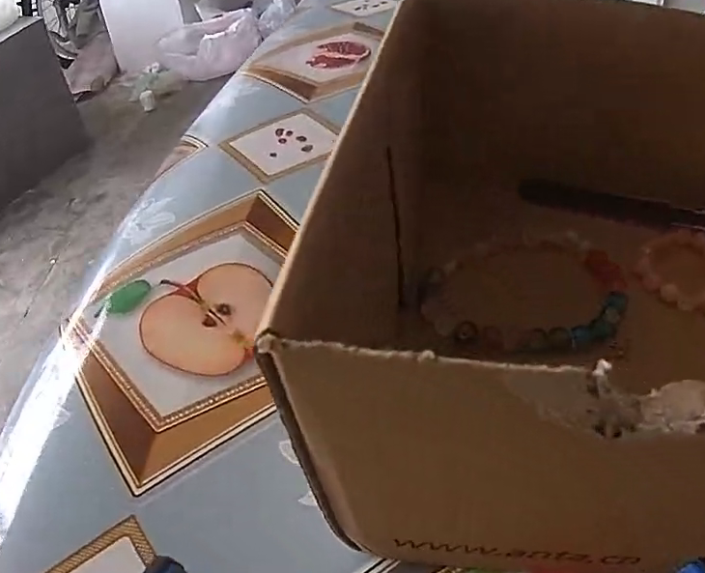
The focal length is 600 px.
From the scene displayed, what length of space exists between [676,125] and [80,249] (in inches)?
43.38

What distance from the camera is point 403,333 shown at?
0.232 metres

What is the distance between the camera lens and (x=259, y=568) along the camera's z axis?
0.584 feet

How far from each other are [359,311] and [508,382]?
0.263 feet

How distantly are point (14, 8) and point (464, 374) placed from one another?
1.647 m

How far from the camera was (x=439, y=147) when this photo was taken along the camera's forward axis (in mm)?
294

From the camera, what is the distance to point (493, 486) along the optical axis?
0.121 m

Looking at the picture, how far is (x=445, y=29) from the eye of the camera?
250 mm

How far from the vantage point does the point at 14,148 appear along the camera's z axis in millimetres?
1258

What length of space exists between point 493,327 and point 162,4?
1713 millimetres

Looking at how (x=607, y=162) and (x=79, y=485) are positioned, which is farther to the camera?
(x=607, y=162)

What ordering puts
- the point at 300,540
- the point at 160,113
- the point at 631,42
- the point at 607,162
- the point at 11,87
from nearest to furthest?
the point at 300,540, the point at 631,42, the point at 607,162, the point at 11,87, the point at 160,113

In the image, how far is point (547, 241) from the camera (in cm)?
26.1

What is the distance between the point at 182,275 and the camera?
0.280m

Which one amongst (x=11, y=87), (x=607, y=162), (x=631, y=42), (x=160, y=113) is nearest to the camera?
(x=631, y=42)

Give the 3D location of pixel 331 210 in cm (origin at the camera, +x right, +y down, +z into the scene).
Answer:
(-0.5, -1.7, 13.3)

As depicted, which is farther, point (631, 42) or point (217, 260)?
point (217, 260)

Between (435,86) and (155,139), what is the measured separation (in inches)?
49.11

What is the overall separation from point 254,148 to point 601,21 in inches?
8.31

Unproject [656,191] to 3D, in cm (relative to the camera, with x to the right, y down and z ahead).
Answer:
(15.4, -5.5, 27.7)

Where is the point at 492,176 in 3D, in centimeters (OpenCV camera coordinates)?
(7.0, -5.8, 29.8)

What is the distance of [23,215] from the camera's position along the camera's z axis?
1.249 meters
